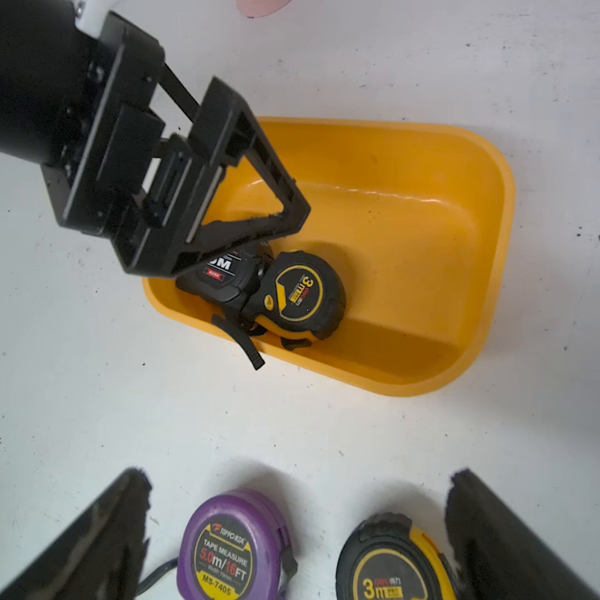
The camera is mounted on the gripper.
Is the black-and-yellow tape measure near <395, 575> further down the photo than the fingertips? Yes
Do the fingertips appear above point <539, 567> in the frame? Yes
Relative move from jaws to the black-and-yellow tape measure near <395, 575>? Right 54 millimetres, down 128 millimetres, forward 47 millimetres
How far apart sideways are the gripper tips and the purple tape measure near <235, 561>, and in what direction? Left 33 millimetres
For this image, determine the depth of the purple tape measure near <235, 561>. 224 millimetres
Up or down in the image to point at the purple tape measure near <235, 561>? Down
